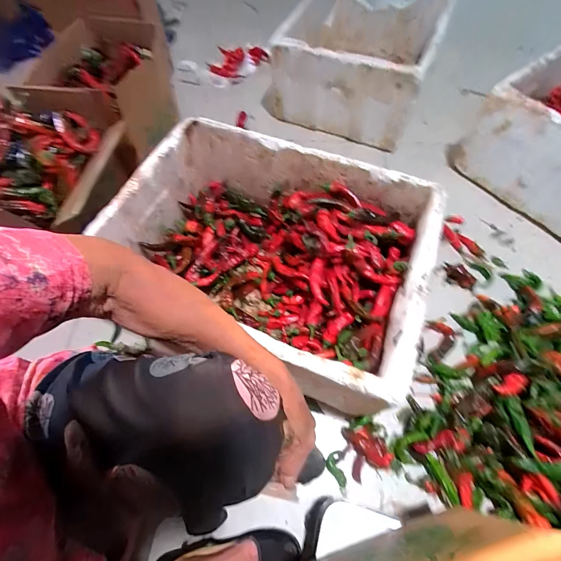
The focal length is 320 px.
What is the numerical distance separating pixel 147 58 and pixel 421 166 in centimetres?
111.5

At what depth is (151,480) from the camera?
198mm

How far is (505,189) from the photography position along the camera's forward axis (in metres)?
0.922

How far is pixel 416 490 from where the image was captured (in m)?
0.596

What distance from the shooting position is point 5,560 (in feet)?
0.812

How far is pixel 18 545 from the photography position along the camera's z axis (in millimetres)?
258

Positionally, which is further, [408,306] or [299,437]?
[408,306]

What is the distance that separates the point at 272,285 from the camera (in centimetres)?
72.4

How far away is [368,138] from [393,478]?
0.985 m

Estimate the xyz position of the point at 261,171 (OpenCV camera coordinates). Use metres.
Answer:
(-0.045, -0.255, 0.754)

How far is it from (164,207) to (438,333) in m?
0.682

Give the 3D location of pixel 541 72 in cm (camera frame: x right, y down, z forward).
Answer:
(82.7, -65.9, 101.8)

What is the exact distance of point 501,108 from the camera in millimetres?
862

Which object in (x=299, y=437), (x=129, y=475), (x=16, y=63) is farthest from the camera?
(x=16, y=63)

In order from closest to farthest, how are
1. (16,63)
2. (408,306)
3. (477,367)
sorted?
(408,306), (477,367), (16,63)

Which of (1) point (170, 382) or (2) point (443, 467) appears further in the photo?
(2) point (443, 467)

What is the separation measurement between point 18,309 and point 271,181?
622 millimetres

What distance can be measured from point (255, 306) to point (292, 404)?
392 mm

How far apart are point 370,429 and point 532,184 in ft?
2.591

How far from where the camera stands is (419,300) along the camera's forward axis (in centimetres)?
51.8

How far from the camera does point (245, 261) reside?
79.4 centimetres

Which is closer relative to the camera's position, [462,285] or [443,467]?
[443,467]

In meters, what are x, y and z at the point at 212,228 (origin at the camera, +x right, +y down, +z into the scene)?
(-0.158, -0.121, 0.747)
